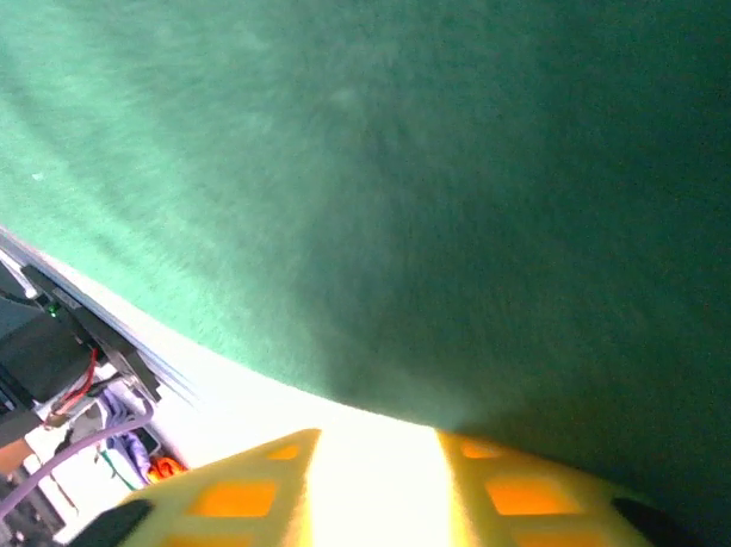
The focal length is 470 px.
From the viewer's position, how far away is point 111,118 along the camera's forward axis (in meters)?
0.116

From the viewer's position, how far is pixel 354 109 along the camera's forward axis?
0.067 meters

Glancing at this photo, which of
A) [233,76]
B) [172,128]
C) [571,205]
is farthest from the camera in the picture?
[172,128]

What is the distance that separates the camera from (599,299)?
0.060 metres

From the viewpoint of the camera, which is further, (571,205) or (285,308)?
(285,308)

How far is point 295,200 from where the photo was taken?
9.0cm

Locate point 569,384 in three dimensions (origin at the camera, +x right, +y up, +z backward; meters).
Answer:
(0.032, -0.017, -0.072)

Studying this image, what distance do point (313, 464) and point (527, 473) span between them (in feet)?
0.111

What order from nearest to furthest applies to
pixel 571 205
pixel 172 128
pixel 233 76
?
pixel 571 205
pixel 233 76
pixel 172 128

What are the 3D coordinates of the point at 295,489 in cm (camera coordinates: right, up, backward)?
(-1.0, -3.1, -6.7)

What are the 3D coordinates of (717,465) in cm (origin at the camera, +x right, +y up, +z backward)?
(4.9, -2.7, -6.3)

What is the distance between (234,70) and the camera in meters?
0.079

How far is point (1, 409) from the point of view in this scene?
34.0cm

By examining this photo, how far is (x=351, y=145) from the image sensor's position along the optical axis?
7.2 cm

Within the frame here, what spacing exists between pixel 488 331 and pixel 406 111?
0.038m

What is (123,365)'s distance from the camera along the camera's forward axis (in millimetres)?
365

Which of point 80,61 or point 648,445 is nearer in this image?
point 648,445

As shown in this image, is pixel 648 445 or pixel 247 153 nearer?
pixel 648 445

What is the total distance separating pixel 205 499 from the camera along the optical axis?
6.9 cm

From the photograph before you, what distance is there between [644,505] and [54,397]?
1.419 feet

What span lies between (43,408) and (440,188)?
0.418 metres

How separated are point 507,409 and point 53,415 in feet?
1.378
